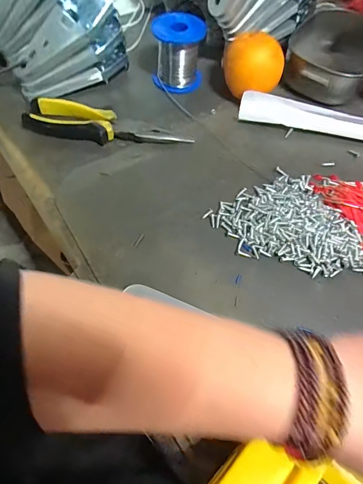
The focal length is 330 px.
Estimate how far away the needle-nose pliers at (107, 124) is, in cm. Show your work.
Edge pixels: (28, 110), (193, 143)
True size across the view ≈ 19.4 cm
Apparent size = sqrt((193 - 28)^2 + (143 - 110)^2) = 168 px
Distance from the camera = focal length * true size / apparent size = 330 * 19.4 / 168 = 38.1 cm
